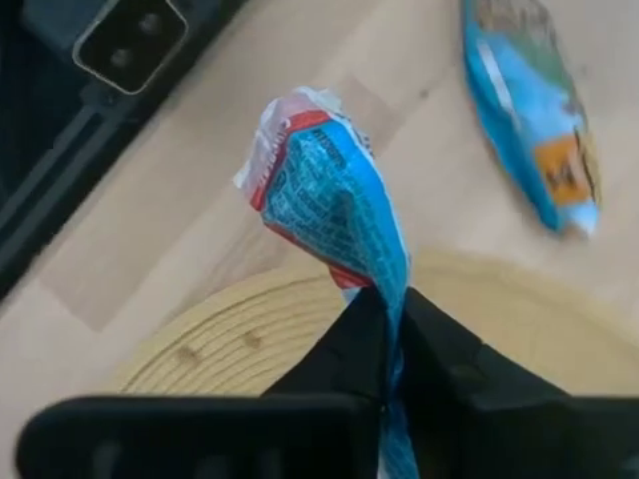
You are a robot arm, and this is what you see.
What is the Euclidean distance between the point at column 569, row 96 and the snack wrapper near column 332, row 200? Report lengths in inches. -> 5.1in
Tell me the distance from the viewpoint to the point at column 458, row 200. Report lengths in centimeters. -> 19.6cm
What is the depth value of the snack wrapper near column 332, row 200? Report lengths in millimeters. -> 97mm
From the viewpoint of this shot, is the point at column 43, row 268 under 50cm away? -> Yes
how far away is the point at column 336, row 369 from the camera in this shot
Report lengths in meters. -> 0.064m
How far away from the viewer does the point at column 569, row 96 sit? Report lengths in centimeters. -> 16.6cm
